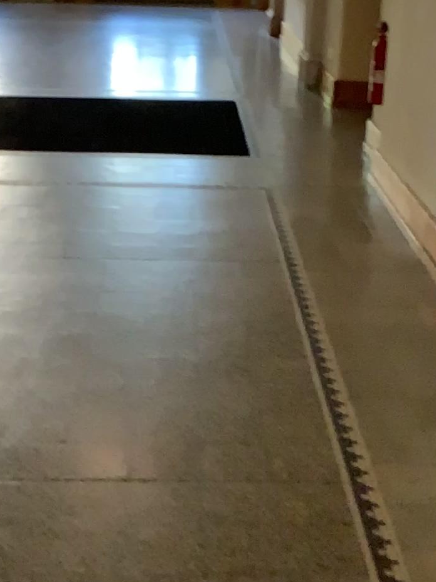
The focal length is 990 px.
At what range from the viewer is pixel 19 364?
3.47 metres

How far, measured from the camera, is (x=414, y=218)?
15.4 feet

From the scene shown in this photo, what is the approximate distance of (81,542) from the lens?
8.39 feet

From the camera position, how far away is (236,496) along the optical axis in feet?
9.09

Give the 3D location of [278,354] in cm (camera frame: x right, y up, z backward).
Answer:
(22, -23, -363)

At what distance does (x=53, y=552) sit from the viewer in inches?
99.1

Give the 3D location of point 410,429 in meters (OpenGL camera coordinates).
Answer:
(0.59, -0.42, -3.12)

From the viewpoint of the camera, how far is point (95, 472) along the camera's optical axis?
9.39 ft

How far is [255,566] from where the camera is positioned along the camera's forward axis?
8.17 ft

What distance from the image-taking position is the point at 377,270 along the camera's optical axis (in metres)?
4.48

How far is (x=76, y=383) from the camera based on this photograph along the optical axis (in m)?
3.37
